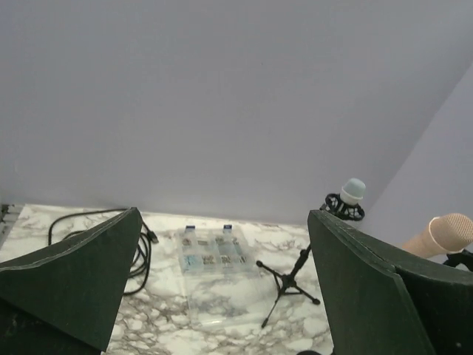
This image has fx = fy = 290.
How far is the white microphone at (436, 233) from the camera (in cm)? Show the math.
True span ≈ 4.7 cm
Edge pixels: (434, 218), (441, 254)
Span in pixels = √((441 − 434)² + (254 − 218)²) = 37 px
Distance = focal length × true span ÷ span in pixels = 290 × 4.7 ÷ 37 = 36.8 cm
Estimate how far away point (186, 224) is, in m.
0.879
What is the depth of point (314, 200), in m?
1.025
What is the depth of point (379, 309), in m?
0.078
